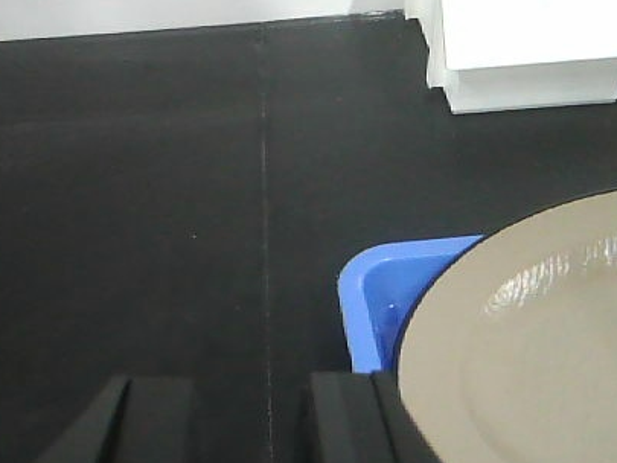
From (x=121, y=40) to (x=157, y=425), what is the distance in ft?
2.321

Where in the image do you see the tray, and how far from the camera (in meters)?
[369,306], 0.424 meters

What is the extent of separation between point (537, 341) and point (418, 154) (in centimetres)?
23.4

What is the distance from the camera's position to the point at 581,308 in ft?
1.220

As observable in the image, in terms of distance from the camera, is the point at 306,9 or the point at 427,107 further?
the point at 306,9

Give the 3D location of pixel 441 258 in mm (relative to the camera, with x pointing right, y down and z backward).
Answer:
(75, 15, -436)

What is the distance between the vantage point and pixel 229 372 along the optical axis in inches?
16.31

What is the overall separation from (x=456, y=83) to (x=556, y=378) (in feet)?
1.003

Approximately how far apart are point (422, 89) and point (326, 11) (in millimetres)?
179

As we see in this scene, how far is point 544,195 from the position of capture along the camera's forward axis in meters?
0.522

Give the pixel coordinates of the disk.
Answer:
[605,386]

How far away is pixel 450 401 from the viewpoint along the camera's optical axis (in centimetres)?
33.8

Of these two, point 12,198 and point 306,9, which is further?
point 306,9

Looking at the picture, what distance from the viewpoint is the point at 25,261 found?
19.49 inches

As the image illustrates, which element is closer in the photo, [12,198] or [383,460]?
[383,460]

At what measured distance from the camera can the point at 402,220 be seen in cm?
50.8

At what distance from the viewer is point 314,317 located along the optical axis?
44.3cm

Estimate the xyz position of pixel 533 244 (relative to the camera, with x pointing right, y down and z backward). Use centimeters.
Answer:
(11.2, 0.7, -38.9)

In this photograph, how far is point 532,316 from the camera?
37.2 centimetres
